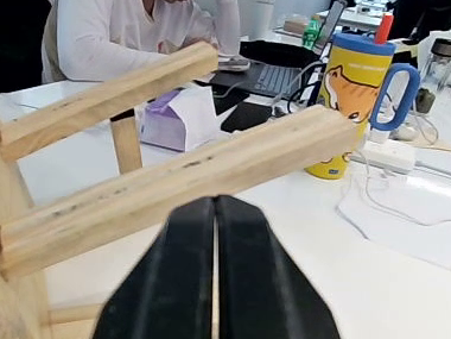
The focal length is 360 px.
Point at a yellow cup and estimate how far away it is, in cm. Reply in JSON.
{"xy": [359, 75], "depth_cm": 48.2}
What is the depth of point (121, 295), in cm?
6.6
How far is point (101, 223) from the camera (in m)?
0.167
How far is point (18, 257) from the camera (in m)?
0.164
